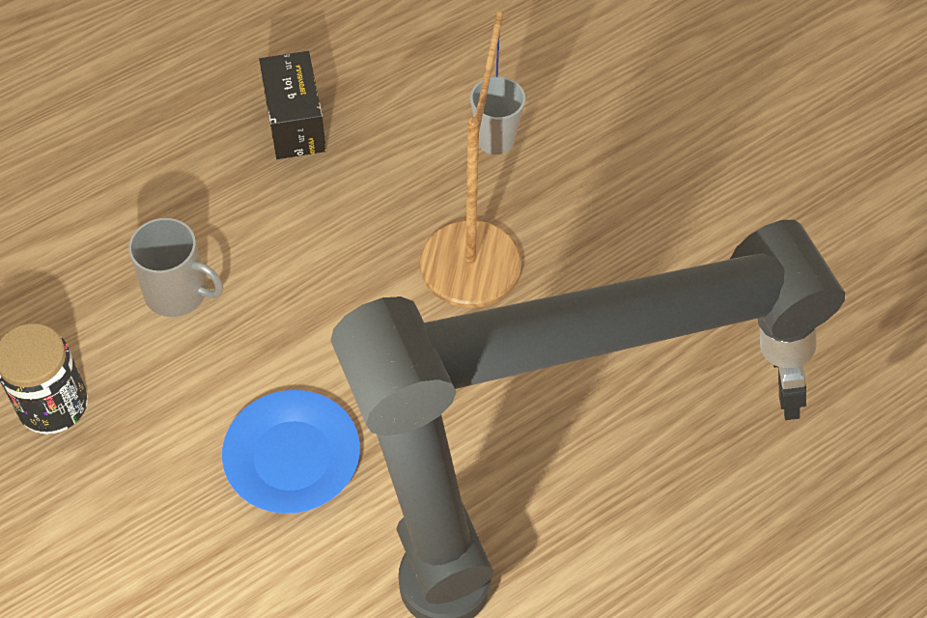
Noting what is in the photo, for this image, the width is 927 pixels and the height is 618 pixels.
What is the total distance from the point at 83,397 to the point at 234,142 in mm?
444

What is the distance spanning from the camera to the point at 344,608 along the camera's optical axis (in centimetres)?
173.5

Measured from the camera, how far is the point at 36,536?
70.08 inches

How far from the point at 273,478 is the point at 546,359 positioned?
1.942ft

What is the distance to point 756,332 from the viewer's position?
76.24 inches

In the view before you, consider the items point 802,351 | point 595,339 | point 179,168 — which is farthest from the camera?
point 179,168

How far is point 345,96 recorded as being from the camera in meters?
2.14

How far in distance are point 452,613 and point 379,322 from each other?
550 mm

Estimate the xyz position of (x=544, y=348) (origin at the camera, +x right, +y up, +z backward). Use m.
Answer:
(0.071, -0.034, -1.325)

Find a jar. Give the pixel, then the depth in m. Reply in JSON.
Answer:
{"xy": [42, 379], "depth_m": 1.748}

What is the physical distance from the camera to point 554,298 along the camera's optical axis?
1.35m

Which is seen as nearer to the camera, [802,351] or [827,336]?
[802,351]

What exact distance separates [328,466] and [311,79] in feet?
1.82

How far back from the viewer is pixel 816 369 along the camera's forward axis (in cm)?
190.8

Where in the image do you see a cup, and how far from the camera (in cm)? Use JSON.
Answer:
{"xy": [499, 114], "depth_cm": 195.6}

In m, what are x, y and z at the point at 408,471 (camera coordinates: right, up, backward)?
(-0.051, -0.151, -1.403)

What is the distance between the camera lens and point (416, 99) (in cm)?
213.7

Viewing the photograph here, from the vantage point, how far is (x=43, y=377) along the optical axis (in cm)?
174.7

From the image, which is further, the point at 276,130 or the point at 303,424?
the point at 276,130
